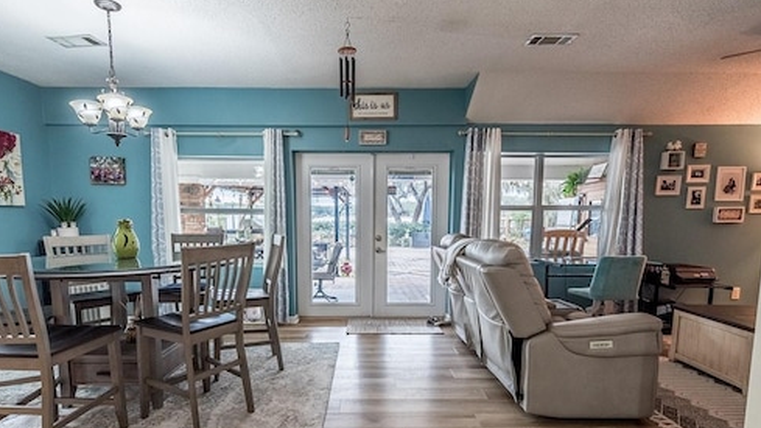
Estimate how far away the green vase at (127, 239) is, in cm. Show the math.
Edge pixels: (125, 218), (125, 260)
Real size ≈ 30.5 cm
Size in the image = 260 - 218 = 42 px
Focal length ≈ 390 px
Distance = focal length * real size / size in the image = 390 * 30.5 / 42 = 283.2 cm
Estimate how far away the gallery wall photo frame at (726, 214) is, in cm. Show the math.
Edge pixels: (712, 214), (745, 215)
Real size ≈ 38.4 cm
Size in the image = sqrt((745 - 712)^2 + (215 - 214)^2) = 33 px
Distance = focal length * real size / size in the image = 390 * 38.4 / 33 = 453.8 cm
